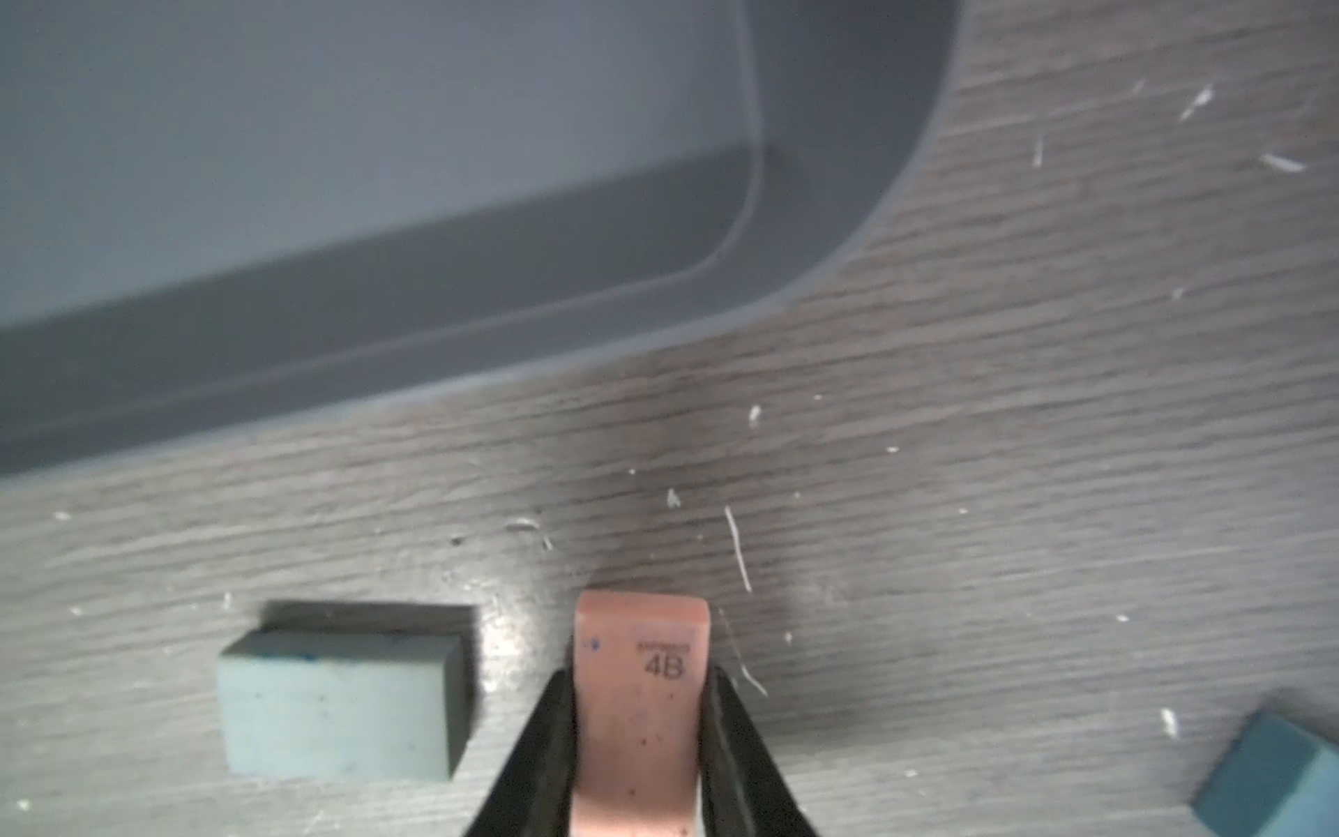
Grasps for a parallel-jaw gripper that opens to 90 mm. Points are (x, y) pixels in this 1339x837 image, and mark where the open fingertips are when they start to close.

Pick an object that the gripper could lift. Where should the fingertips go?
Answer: [[338, 582], [369, 791]]

